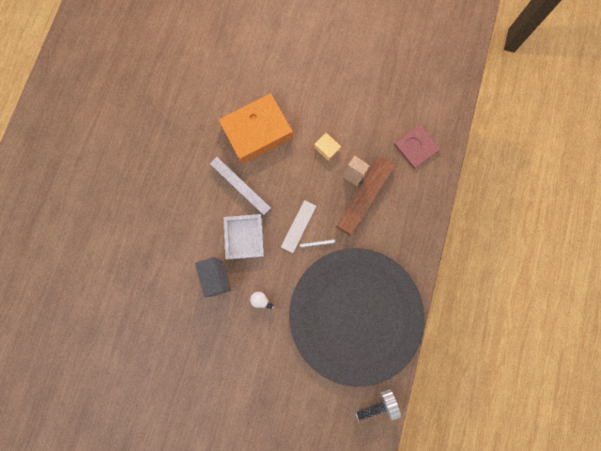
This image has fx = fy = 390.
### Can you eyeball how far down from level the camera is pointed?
81 degrees

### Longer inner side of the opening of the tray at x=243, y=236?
67 millimetres

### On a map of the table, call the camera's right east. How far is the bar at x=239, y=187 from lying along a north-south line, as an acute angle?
46 degrees

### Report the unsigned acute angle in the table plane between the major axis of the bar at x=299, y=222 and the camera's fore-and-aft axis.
27 degrees

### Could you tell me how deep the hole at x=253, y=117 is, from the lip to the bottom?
6 millimetres

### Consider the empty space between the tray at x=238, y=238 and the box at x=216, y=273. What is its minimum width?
9 millimetres

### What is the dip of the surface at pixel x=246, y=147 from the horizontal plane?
1 degree

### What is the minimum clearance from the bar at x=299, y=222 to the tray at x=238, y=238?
33 millimetres

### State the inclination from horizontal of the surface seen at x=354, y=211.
0 degrees

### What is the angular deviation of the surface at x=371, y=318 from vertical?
90 degrees

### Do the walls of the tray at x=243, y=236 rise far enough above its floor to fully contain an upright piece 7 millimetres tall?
yes

